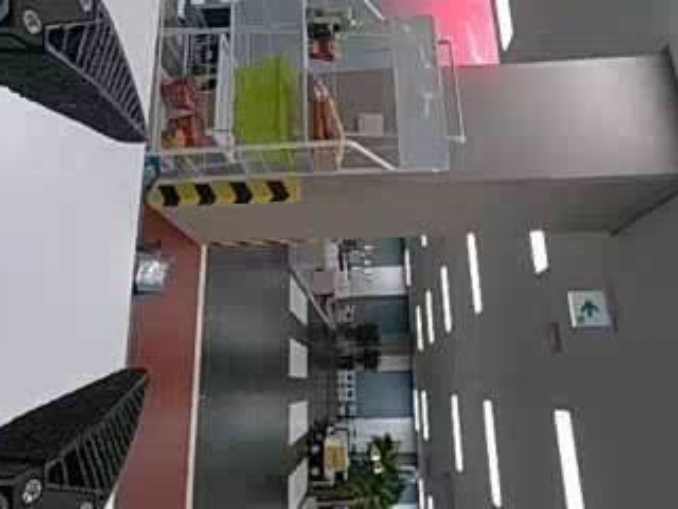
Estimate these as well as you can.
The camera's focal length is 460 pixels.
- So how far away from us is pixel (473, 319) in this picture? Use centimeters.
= 691.3
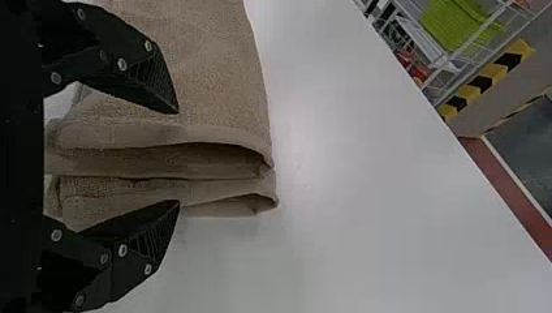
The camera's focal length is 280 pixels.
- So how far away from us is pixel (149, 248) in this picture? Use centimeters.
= 14.6
